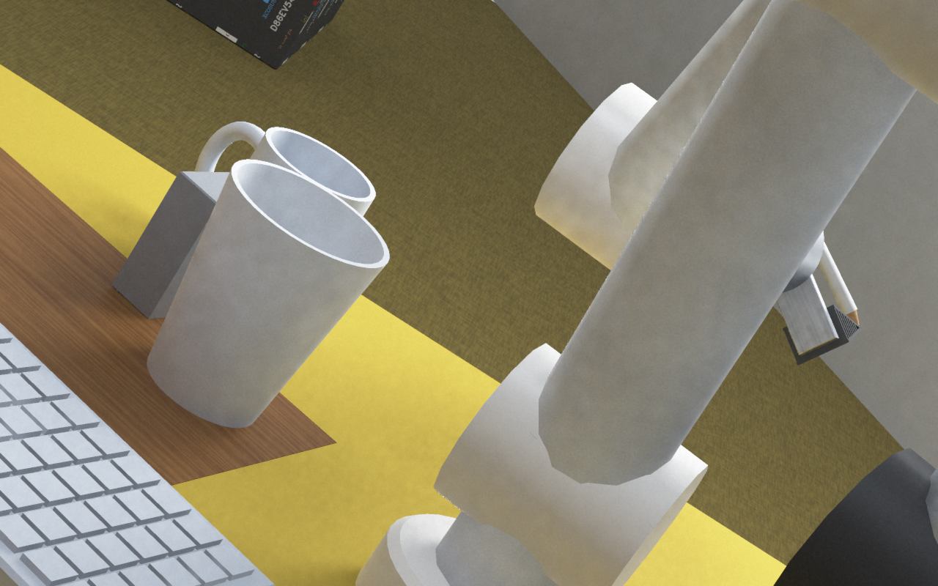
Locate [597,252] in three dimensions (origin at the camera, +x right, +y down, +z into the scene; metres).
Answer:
(0.062, -0.020, 1.087)

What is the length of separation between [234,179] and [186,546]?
19.3 centimetres

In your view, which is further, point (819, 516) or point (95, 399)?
point (819, 516)

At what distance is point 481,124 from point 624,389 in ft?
11.795

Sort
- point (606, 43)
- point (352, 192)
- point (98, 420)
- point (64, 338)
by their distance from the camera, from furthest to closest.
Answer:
point (606, 43) → point (352, 192) → point (64, 338) → point (98, 420)

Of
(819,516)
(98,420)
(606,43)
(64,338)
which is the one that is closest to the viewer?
(98,420)

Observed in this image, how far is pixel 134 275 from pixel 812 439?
9.655ft

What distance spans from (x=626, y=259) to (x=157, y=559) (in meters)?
0.217

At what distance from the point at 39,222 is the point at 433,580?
1.007ft

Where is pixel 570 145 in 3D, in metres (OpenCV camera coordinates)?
(0.048, -0.070, 1.070)

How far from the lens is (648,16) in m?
5.026

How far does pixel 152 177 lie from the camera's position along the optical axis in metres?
1.261

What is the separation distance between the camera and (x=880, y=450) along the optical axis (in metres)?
4.098

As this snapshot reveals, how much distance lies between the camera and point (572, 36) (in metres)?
5.206

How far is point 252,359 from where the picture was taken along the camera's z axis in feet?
3.364

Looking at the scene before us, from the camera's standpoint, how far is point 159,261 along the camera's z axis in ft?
3.586

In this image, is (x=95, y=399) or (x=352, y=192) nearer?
(x=95, y=399)

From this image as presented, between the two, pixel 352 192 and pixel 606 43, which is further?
pixel 606 43

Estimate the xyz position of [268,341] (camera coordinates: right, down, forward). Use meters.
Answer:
(-0.091, 0.022, 1.021)

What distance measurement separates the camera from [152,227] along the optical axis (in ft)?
3.591

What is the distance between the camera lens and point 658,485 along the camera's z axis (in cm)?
91.9

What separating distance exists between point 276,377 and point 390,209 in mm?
2676

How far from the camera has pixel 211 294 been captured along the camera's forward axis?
1.019 m
